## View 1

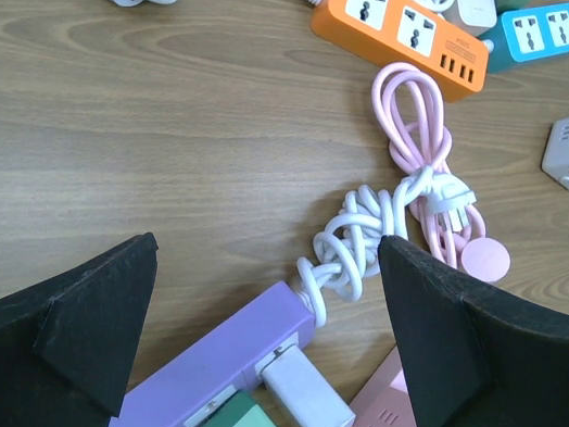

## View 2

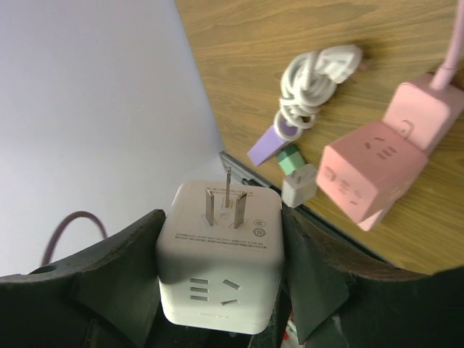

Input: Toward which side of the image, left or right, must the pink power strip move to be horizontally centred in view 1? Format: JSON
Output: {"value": "left"}
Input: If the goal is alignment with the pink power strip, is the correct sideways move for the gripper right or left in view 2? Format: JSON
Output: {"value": "right"}
